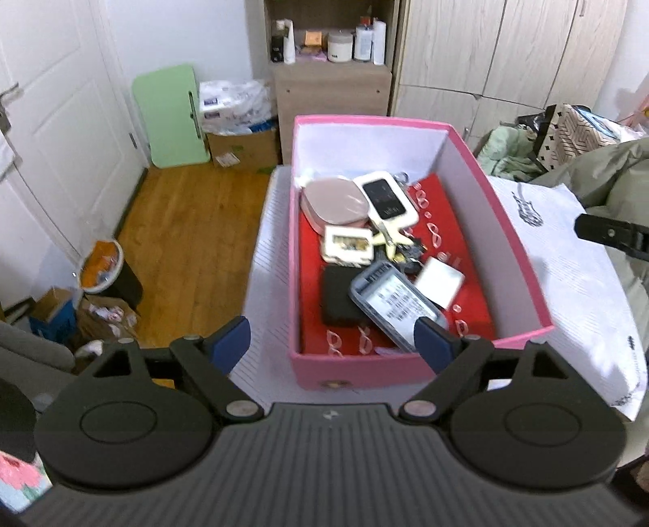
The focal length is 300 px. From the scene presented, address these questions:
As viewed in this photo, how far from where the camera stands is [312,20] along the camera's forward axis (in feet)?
3.306

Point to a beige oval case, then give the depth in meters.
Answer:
(335, 201), 0.349 meters

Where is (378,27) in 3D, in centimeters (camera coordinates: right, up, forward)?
(19.6, 84.8, 90.4)

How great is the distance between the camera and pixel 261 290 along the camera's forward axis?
0.313 metres

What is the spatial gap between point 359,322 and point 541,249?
0.312 m

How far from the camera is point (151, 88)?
1.227 meters

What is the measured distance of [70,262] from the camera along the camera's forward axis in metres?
0.923

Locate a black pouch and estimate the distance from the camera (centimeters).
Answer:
[337, 298], 28.4 centimeters

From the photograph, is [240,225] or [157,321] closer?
[157,321]

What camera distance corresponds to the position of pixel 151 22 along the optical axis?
94.4cm

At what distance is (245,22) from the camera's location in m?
1.057

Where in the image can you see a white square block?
(440, 284)

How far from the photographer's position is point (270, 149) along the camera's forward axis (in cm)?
140.1

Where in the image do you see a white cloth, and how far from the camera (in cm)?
[268,243], 34.8 cm

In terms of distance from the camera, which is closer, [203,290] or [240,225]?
[203,290]

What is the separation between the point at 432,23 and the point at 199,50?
1.056 meters

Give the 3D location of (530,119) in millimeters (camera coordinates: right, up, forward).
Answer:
(934, 600, 1056)

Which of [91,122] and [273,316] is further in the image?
[91,122]

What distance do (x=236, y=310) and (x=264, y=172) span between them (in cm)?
76.9

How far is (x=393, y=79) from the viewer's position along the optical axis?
102.4cm

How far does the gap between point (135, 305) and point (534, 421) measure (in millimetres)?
1301

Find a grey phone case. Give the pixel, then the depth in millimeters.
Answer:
[396, 304], 282 millimeters
